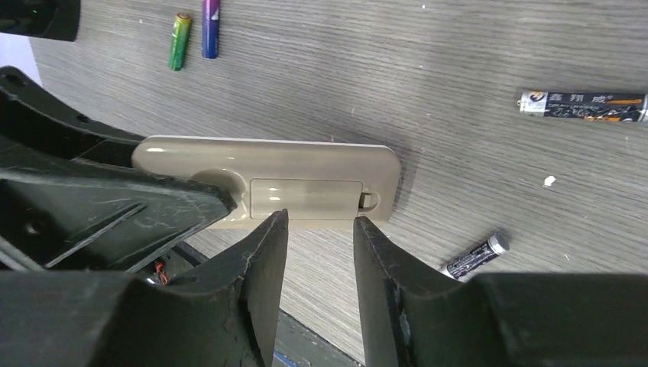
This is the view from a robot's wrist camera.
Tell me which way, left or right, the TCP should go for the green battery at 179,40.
Confirmed: left.

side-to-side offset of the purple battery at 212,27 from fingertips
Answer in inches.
Probably 2.9 in left.

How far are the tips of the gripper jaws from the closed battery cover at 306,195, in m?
0.021 m, roughly.

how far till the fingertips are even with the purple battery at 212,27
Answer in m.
Roughly 0.140 m ahead of the tips.

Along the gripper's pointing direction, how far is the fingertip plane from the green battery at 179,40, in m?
The green battery at 179,40: 0.154 m.

